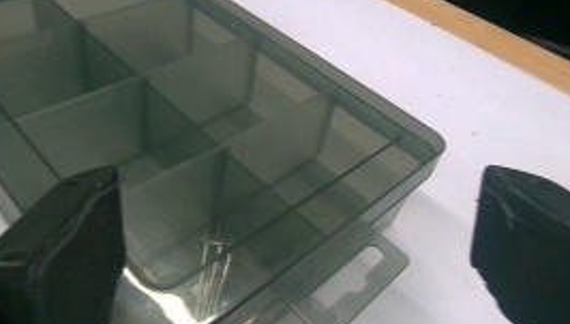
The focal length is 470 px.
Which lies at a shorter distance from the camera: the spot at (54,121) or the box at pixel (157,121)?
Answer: spot at (54,121)
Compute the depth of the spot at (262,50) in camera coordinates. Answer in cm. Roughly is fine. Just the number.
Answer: 22
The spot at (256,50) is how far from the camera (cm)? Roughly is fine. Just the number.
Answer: 22
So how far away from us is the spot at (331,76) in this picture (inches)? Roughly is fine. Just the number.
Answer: 8
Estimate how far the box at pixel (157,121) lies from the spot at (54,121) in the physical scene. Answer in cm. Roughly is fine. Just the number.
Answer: 4
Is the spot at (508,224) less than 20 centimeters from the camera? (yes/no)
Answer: yes
